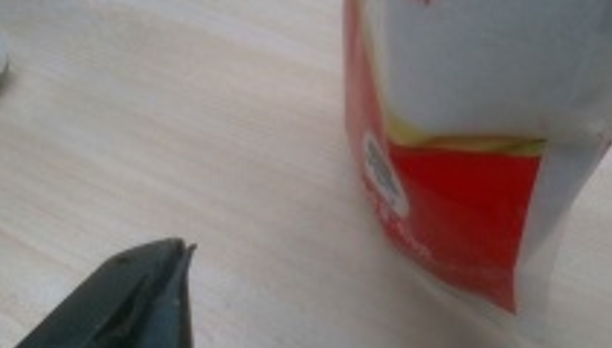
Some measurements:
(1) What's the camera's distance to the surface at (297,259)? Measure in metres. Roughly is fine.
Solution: 0.18 m
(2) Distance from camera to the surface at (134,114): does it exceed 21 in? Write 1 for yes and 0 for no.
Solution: 0
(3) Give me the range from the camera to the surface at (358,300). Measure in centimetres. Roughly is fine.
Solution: 17 cm
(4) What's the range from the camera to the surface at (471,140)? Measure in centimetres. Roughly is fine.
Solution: 12 cm
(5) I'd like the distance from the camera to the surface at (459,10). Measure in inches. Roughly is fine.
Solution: 4 in
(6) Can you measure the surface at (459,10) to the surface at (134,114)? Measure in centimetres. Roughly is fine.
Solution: 15 cm
